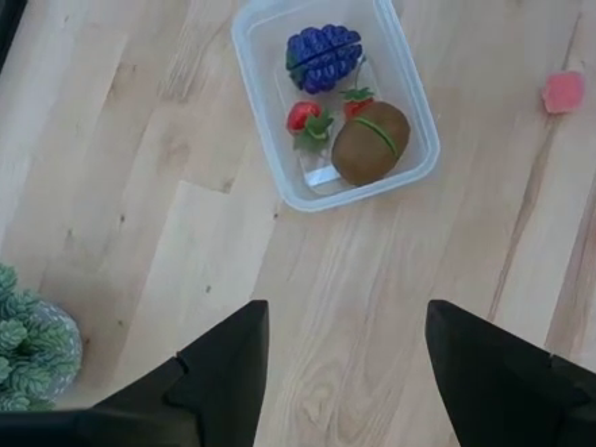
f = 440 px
Would sliding the pink fruit at 565,85 a little rightward in the image bring it nearer to the brown fruit at 372,139?
no
Would a rightward swipe starting at the pink fruit at 565,85, as seen by the camera, head toward the brown fruit at 372,139?
no
